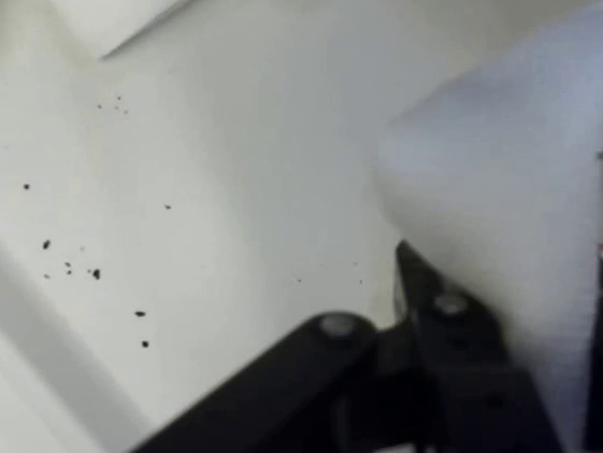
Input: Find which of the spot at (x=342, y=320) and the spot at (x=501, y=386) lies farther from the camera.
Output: spot at (x=342, y=320)
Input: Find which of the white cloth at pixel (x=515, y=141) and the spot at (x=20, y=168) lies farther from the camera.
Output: spot at (x=20, y=168)
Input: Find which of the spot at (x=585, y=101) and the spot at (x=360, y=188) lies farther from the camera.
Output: spot at (x=360, y=188)
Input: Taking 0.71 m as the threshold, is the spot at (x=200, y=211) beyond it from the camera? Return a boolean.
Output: False
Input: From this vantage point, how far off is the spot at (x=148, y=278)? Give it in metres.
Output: 0.334
